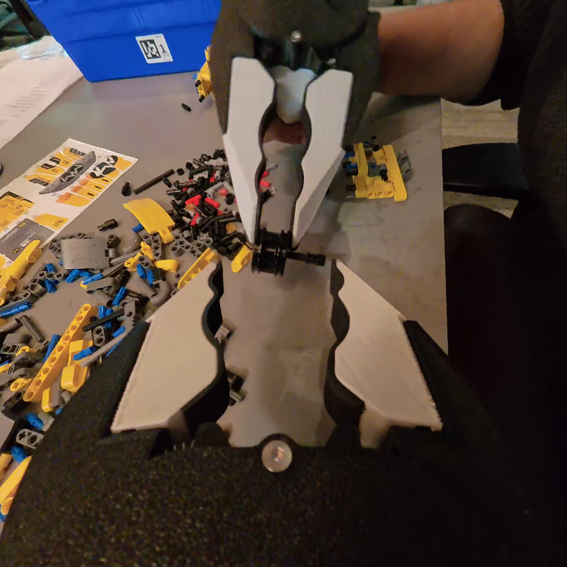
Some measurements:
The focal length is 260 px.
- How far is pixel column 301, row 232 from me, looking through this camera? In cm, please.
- 16.3 centimeters
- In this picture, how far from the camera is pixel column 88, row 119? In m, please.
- 0.360 meters
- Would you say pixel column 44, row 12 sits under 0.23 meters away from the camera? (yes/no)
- no
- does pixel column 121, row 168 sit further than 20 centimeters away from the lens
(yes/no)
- yes
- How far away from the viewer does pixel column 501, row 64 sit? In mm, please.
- 265 millimeters
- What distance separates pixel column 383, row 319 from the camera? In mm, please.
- 93 millimeters
